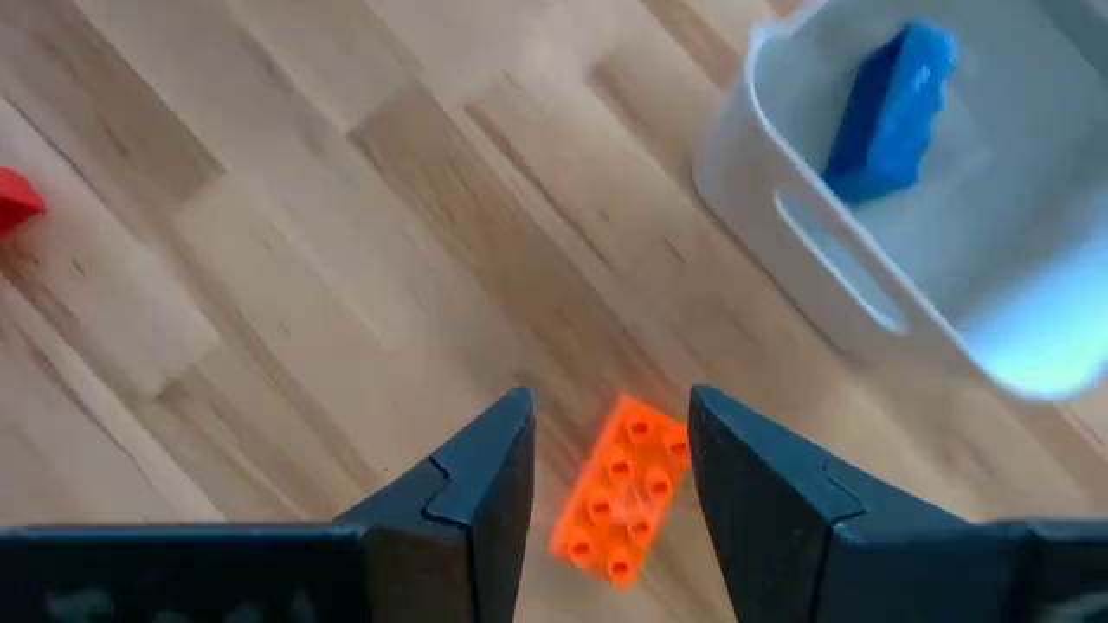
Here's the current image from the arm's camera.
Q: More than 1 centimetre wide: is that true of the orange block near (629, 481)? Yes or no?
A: Yes.
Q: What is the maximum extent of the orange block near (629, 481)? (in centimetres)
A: 6.3 centimetres.
